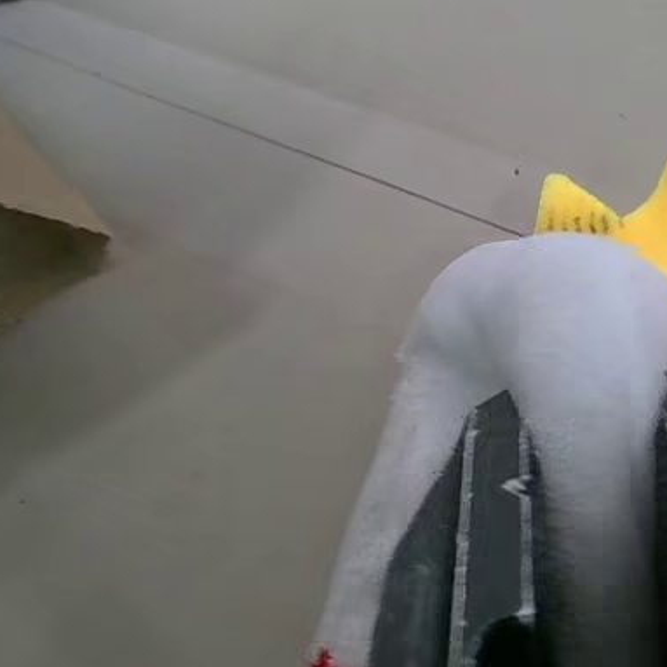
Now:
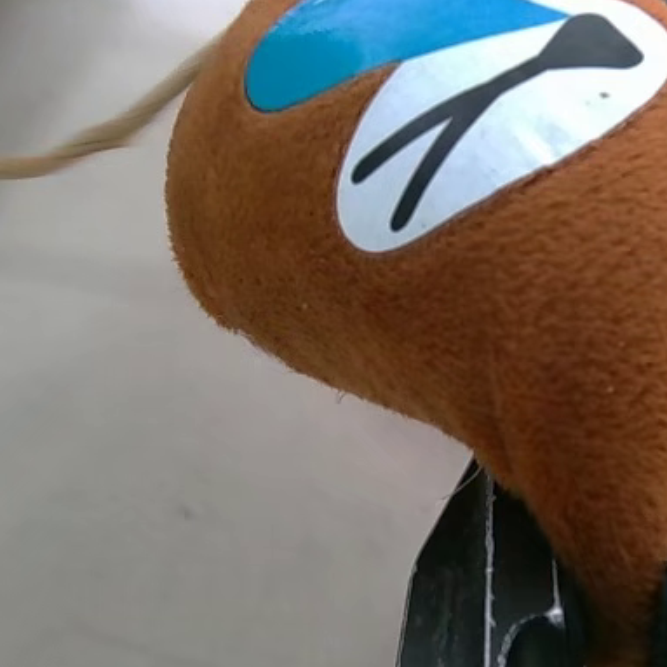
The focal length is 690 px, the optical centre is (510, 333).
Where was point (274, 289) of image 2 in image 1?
moved
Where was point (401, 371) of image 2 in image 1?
moved
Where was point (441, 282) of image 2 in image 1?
moved
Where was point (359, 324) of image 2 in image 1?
moved
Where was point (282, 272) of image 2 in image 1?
moved
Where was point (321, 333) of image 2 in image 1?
moved
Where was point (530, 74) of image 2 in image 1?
out of view
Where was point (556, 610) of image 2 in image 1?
on the gripper
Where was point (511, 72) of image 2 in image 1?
out of view
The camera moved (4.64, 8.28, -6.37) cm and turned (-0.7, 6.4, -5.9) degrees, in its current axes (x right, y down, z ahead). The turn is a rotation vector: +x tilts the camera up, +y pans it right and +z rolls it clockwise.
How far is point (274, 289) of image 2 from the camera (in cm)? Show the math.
Match in image 1: it moved, so can't triangulate
Estimated depth ≈ 7.8 cm
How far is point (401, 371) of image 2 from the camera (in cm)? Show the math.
Match in image 1: it moved, so can't triangulate
Estimated depth ≈ 7.0 cm
